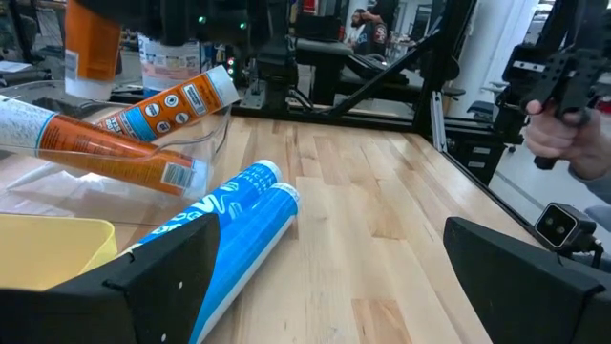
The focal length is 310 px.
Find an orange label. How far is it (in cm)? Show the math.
Pixel: (162, 172)
Edges: (110, 177), (122, 136)
Size in the image = √((122 - 110)² + (177 - 136)²) = 43 px
True size ≈ 4.3 cm
Depth = focal length × true size / size in the image = 310 × 4.3 / 43 = 31.0 cm
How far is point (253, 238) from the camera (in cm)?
27.6
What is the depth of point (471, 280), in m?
0.094
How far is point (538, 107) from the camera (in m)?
0.376
